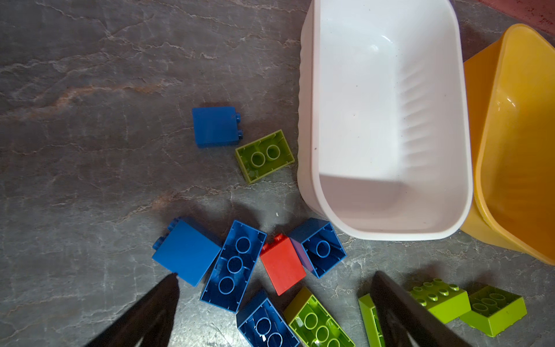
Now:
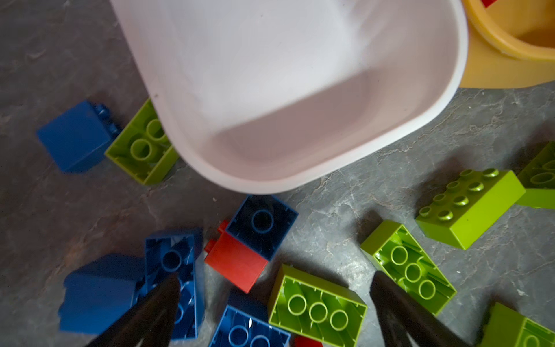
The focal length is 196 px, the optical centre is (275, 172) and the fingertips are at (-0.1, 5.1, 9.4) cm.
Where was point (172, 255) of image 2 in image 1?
[245, 241]
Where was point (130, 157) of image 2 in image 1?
[249, 160]
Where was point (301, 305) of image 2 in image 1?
[313, 323]
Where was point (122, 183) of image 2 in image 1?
[221, 169]
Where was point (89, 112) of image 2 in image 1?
[233, 116]
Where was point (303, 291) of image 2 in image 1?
[318, 313]
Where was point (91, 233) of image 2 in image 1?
[182, 194]
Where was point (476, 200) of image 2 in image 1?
[442, 301]
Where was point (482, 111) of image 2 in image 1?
[456, 244]
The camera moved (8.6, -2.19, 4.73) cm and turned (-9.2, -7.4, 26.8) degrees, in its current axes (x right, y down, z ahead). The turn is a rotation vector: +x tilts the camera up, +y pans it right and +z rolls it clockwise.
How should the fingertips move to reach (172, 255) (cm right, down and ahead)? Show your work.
Same point in image 1: (245, 241)
Lens distortion: small
Corrected for the turn = (245, 241) rotated by (9.2, 7.4, -26.8) degrees = (296, 208)
Disparity in x = 296 − 172 = 124 px
Pixels from centre = 296 − 275 = 21 px
Depth = (focal length × move right − pixels from centre × move ahead) / disparity = (196 × 8.6 − 21 × 4.73) / 124 = (1685.6 − 99.33) / 124 = 1586.27 / 124 = 12.8 cm
Right of the camera ≈ -6.8 cm
Down from the camera ≈ 5.1 cm
Offset = (right, down, depth) − fingertips = (-6.8, 5.1, 12.8) − (-0.1, 5.1, 9.4) = (-6.7, 0.0, 3.4) cm
If I closed now, would that point be between the fingertips? no
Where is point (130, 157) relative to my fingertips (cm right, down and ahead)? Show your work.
Same point in image 1: (249, 160)
Lens distortion: small
Corrected for the turn = (249, 160) rotated by (9.2, 7.4, -26.8) degrees = (263, 137)
Disparity in x = 263 − 130 = 133 px
Pixels from centre = 263 − 275 = -12 px
Depth = (focal length × move right − pixels from centre × move ahead) / disparity = (196 × 8.6 − (-12) × 4.73) / 133 = (1685.6 − (-56.76)) / 133 = 1742.36 / 133 = 13.1 cm
Right of the camera = (x − centre x) × depth / focal length = (130 − 275) × 13.1 / 196 = -9.7 cm
Down from the camera = (y − centre y) × depth / focal length = (157 − 172) × 13.1 / 196 = -1.0 cm
Offset = (right, down, depth) − fingertips = (-9.7, -1.0, 13.1) − (-0.1, 5.1, 9.4) = (-9.6, -6.1, 3.7) cm
If I closed now, would that point be between the fingertips? no
